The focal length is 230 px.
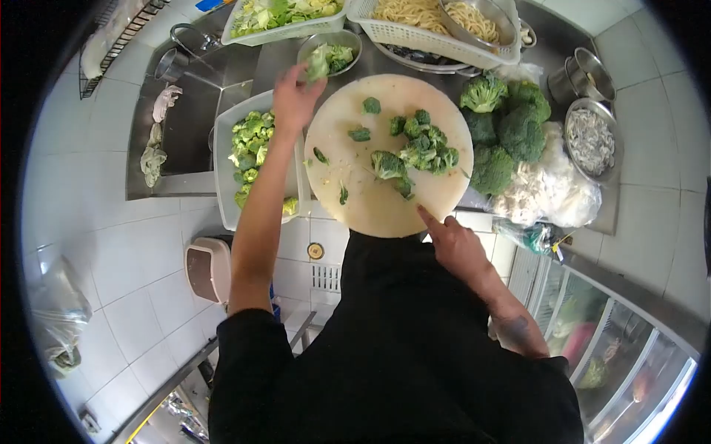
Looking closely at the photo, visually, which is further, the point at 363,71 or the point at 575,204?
the point at 363,71

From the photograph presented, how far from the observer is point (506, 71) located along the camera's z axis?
408 millimetres

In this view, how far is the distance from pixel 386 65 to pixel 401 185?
1.462ft

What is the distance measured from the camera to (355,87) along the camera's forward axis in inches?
17.11

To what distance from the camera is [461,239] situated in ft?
1.146

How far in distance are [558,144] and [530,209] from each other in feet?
0.627

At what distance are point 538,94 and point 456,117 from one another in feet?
0.766

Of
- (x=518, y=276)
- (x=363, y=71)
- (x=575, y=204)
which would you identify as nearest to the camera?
(x=575, y=204)

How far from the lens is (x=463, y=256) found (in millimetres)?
341

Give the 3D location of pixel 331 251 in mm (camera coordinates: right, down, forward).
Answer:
(-271, 152, 1456)

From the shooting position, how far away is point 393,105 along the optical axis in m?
0.443

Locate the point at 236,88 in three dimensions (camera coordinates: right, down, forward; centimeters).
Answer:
(-70.6, -71.7, 85.5)

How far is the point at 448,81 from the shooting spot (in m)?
0.569

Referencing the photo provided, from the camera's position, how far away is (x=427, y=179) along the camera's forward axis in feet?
1.500

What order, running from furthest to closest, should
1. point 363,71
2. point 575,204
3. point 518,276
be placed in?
point 518,276 > point 363,71 > point 575,204

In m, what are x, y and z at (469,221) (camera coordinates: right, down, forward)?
(0.628, -0.041, 1.409)

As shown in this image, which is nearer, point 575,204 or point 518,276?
point 575,204

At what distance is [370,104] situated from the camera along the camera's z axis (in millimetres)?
408

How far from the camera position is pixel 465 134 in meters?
0.440

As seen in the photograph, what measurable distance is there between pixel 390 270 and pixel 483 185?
0.989ft

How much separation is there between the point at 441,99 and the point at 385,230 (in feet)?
1.038

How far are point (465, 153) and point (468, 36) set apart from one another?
253 mm
